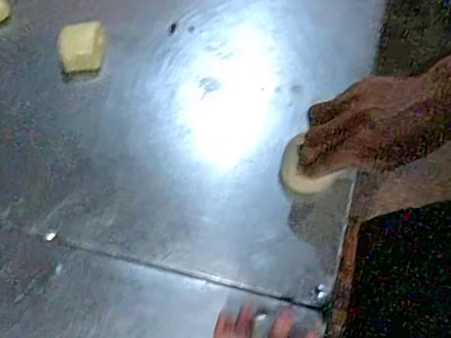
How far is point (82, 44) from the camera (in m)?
0.527
